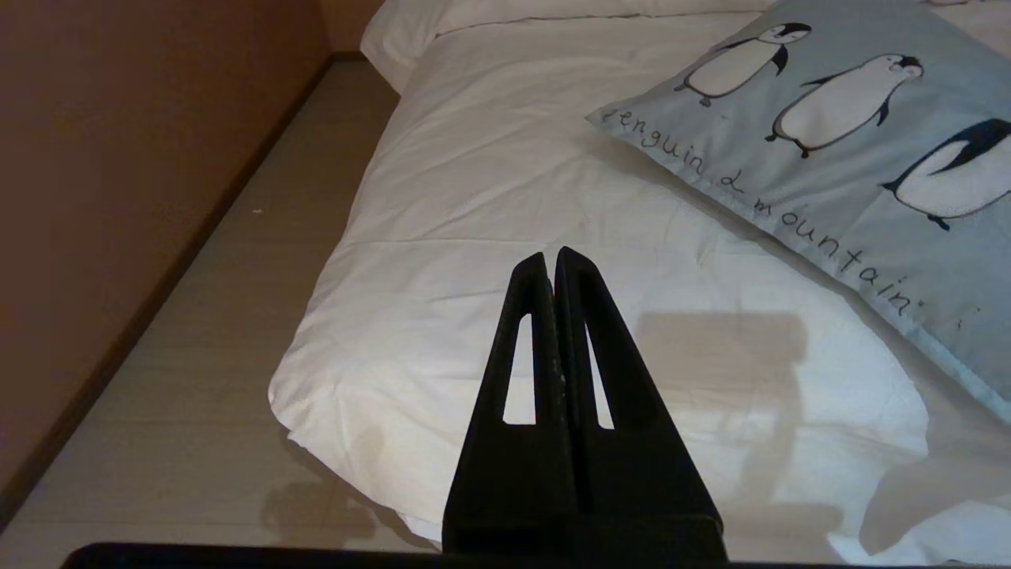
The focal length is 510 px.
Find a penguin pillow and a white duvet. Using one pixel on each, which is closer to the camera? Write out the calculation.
Penguin pillow: at (830, 123), depth ~ 46.2 cm
White duvet: at (851, 453), depth ~ 40.7 cm
Comparison: 40.7 < 46.2
Closer to the camera: white duvet
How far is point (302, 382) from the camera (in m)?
0.468
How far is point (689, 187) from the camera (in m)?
0.594
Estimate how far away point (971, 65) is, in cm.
43.2
